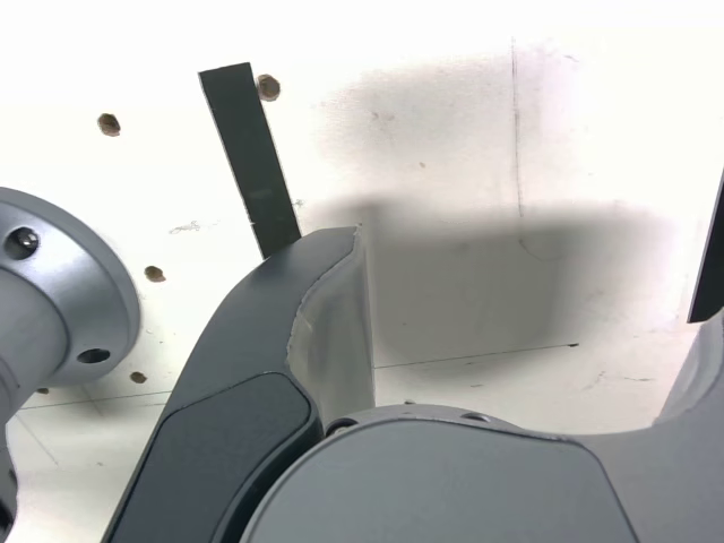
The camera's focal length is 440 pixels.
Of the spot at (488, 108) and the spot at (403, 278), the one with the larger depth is the spot at (403, 278).
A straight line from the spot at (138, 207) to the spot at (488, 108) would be 14.7 cm long.
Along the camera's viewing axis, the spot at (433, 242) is 19.1 cm out.
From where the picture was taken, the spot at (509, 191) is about 17.8 cm away.
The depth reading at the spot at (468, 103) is 16.1 cm.
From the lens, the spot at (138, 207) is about 18.6 cm away.
